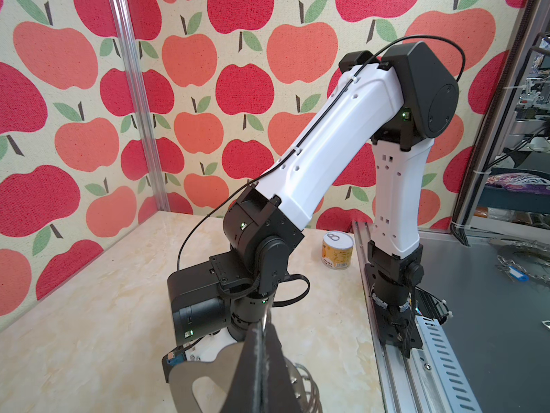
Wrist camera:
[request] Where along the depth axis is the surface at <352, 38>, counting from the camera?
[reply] roughly 23.4 in
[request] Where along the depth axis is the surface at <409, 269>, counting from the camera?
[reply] roughly 16.7 in
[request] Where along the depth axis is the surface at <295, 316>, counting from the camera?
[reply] roughly 18.8 in
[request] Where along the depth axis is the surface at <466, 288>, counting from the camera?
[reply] roughly 21.7 in
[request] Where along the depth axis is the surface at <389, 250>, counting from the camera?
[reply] roughly 16.4 in
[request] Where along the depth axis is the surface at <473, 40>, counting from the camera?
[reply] roughly 22.1 in
